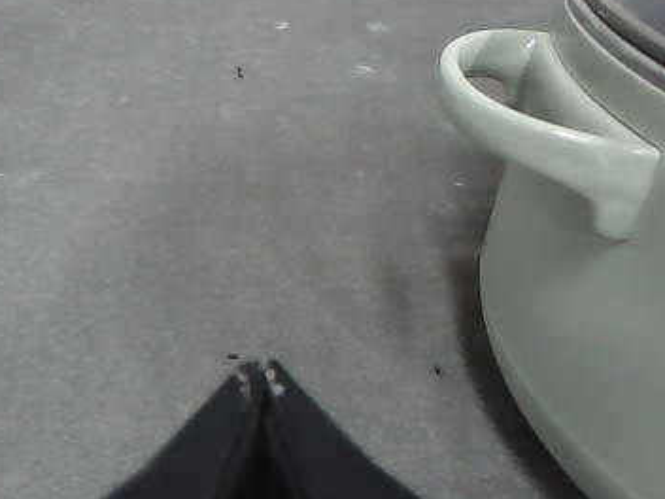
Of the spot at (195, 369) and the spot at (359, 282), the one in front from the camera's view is the spot at (195, 369).
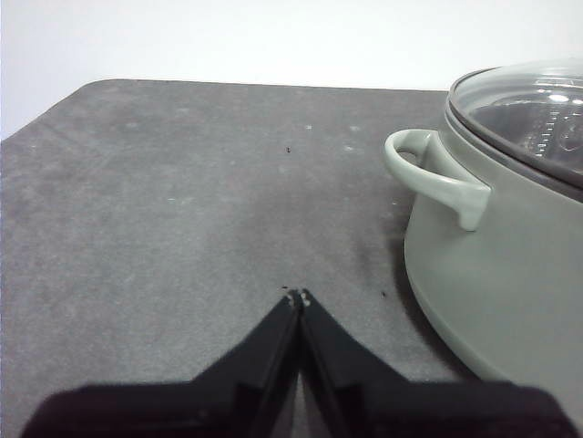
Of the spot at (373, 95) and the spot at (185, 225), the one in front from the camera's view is the spot at (185, 225).
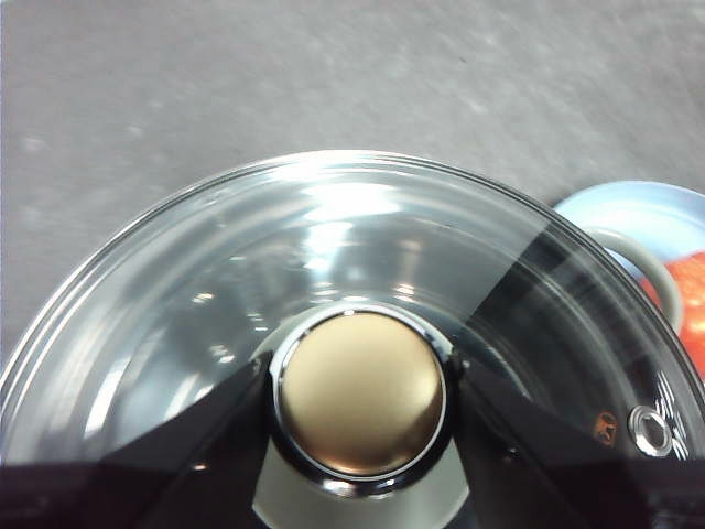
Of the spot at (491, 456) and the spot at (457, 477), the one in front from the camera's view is the spot at (491, 456).
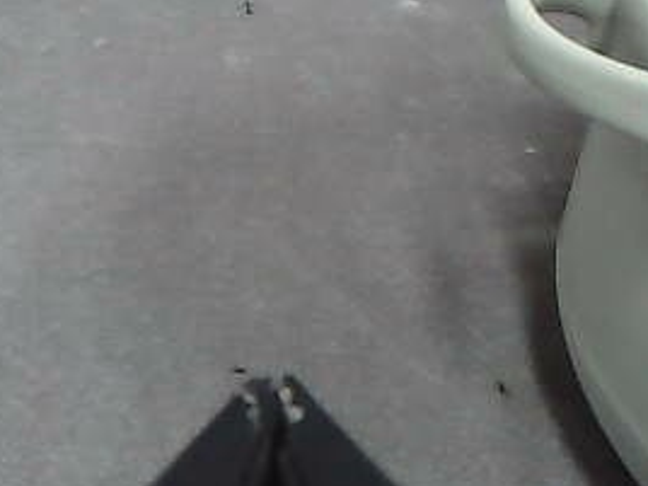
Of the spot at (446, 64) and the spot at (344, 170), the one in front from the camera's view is the spot at (344, 170).
